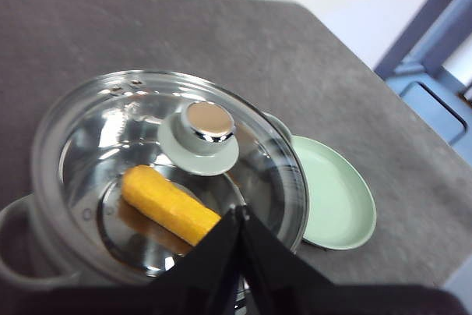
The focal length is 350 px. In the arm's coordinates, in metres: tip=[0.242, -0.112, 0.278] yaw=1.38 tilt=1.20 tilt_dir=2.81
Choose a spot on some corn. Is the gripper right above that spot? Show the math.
Corn: pixel (170, 204)
Going straight down, the gripper lands: below the picture
Error right in the picture ≈ -0.007 m
Error up in the picture ≈ 0.131 m
Picture right, in the arm's axes = (cos(yaw), sin(yaw)) = (cos(1.38), sin(1.38)) = (0.190, 0.982)
Picture up, in the arm's axes = (-sin(yaw), cos(yaw)) = (-0.982, 0.190)
Move = error right × picture right + error up × picture up = -0.007 × (0.190, 0.982) + 0.131 × (-0.982, 0.190) = (-0.130, 0.018) m
Goal = tip + move = (0.242, -0.112) + (-0.130, 0.018) = (0.112, -0.094) m
Distance to move = √((-0.130)² + 0.018²) = 0.131 m
Lined up (within 0.02 m)? 0.131 ≥ 0.02, so no
